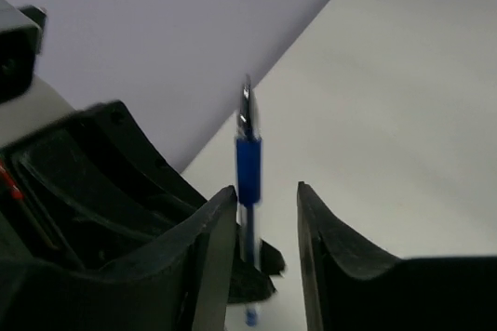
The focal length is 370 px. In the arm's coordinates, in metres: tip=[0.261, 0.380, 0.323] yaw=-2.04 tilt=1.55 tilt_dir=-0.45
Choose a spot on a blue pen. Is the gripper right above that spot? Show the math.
Blue pen: at (247, 129)
Going straight down, the gripper lands at: (266, 193)
Error right in the picture ≈ 0.006 m, ignoring height (the point only appears left of the landing spot because of the viewpoint)
Error up in the picture ≈ 0.014 m
Picture right, in the arm's axes = (cos(yaw), sin(yaw)) = (cos(-2.04), sin(-2.04)) = (-0.452, -0.892)
Picture up, in the arm's axes = (-sin(yaw), cos(yaw)) = (0.892, -0.452)
Move = error right × picture right + error up × picture up = 0.006 × (-0.452, -0.892) + 0.014 × (0.892, -0.452) = (0.010, -0.012) m
New position = tip + move = (0.261, 0.380) + (0.010, -0.012) = (0.271, 0.368) m
Length of the move = √(0.010² + (-0.012)²) = 0.016 m
Lined up (within 0.02 m)? 0.016 < 0.02, so yes
